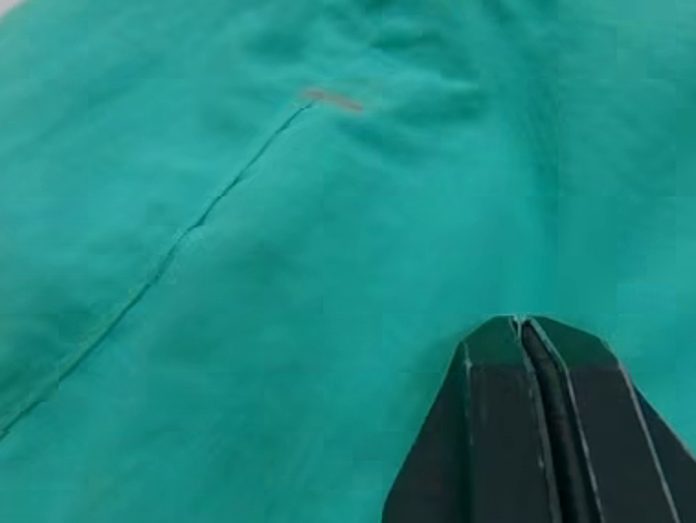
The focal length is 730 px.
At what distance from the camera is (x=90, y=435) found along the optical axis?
8.2cm

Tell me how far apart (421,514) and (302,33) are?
0.076m

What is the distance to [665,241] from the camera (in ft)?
0.318

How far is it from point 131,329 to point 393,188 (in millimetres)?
38

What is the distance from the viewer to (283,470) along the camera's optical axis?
0.084m

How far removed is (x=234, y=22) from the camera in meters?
0.110

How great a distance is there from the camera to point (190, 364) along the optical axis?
0.086 metres

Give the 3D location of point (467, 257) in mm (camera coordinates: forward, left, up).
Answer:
(97, -16, 0)

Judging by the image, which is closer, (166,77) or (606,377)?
(606,377)

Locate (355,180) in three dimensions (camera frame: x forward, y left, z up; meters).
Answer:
(0.099, -0.001, 0.011)

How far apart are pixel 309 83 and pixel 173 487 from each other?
58 millimetres

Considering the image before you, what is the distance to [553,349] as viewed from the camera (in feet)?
0.248

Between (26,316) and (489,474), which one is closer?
(489,474)

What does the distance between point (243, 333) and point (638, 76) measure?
0.222ft

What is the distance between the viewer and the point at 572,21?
0.108 metres

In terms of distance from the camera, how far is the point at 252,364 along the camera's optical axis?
3.45 inches

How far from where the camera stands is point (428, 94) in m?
0.106

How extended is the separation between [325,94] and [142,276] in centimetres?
3.7

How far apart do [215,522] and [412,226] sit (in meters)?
0.044

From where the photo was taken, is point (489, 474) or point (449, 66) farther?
point (449, 66)

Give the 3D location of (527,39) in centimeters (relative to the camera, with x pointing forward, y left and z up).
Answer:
(10.9, -2.7, 3.4)
